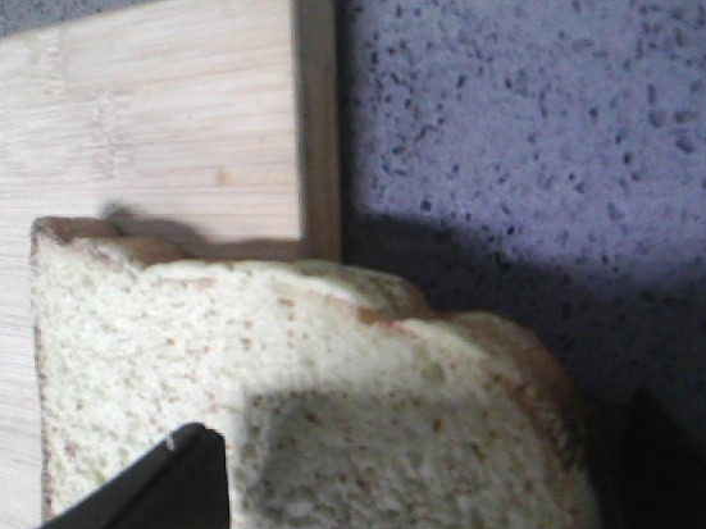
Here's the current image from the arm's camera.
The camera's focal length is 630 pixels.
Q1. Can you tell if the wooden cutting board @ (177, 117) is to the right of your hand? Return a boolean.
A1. False

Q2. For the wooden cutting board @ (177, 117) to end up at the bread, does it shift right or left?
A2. right

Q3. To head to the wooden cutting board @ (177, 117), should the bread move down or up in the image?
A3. up

